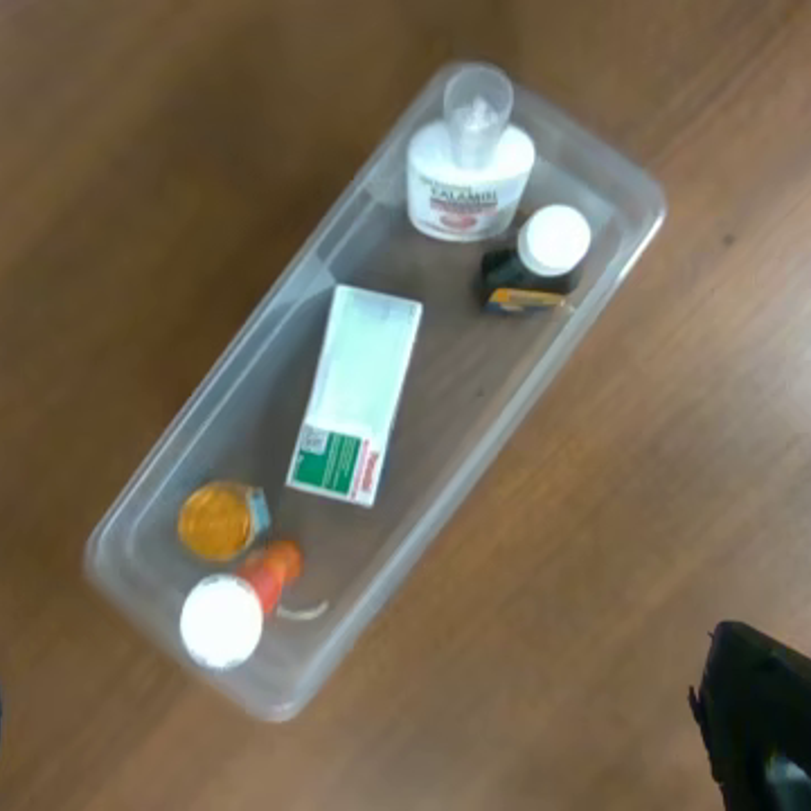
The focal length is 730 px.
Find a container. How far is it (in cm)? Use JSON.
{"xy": [485, 363], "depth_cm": 44.7}
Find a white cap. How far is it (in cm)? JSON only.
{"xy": [557, 235], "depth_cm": 33.2}
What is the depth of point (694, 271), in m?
0.44
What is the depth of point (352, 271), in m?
0.46
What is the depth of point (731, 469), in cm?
43.3
